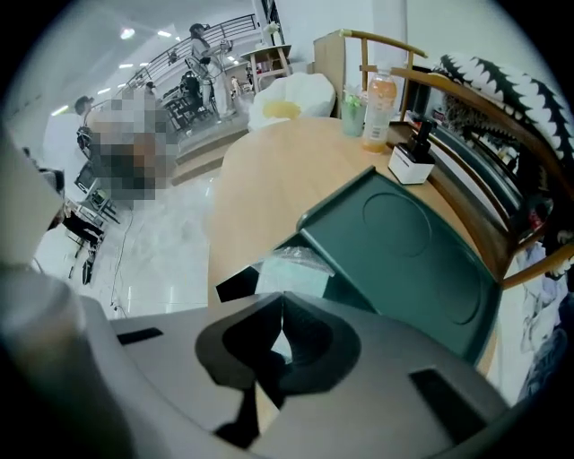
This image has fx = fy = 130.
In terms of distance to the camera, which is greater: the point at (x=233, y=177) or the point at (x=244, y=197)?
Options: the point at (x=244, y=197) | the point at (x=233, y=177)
the point at (x=233, y=177)
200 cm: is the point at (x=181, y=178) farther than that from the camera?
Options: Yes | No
No
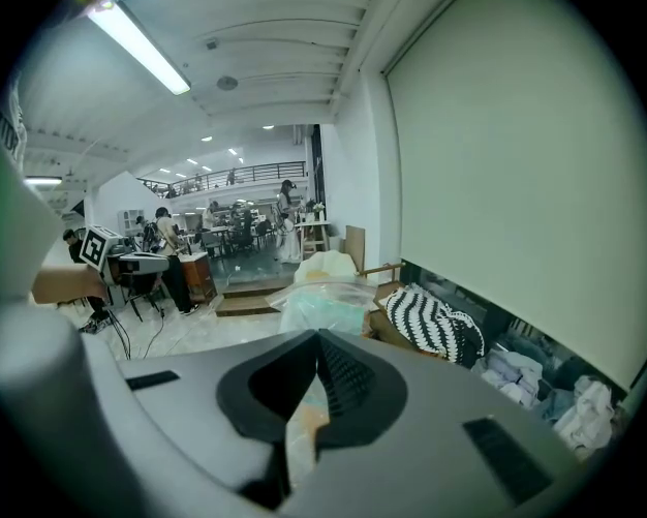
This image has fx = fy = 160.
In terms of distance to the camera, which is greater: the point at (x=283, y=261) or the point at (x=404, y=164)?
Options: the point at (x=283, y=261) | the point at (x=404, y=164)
the point at (x=283, y=261)
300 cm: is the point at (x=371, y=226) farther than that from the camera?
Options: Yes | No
No
